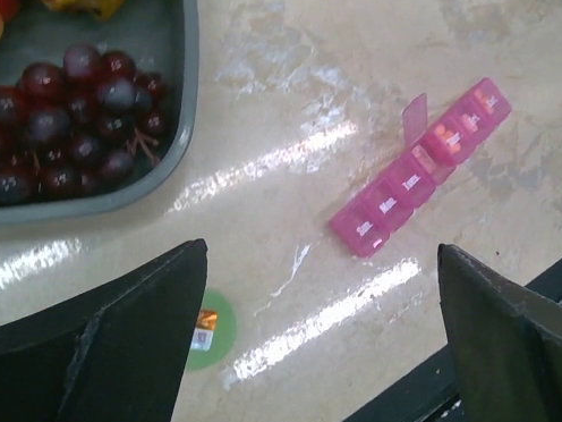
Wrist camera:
Query: Side offset from my fingertips to the grey fruit tray at 184,40, in inches? No need to be exact.
Result: Left by 4 inches.
Query: If we only count the gripper's forward direction, how far is the grey fruit tray at 184,40 from the fingertips, in inches? No need to be exact.
Result: Approx. 6 inches.
